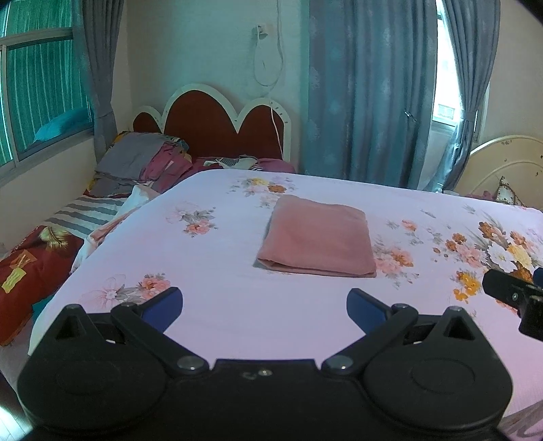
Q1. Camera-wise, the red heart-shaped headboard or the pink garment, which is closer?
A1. The pink garment.

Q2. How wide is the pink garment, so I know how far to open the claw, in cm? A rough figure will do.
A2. Roughly 25 cm.

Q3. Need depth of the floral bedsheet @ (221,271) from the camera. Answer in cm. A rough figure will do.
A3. Roughly 51 cm.

